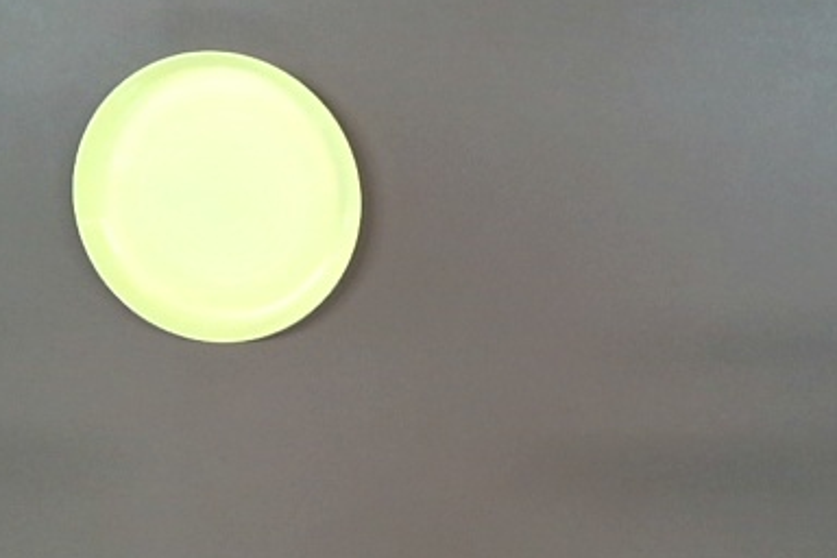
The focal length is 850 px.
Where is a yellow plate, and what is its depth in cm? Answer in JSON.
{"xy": [214, 173], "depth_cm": 55.2}
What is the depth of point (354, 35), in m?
0.533
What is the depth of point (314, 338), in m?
0.585
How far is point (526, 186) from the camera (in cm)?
55.8
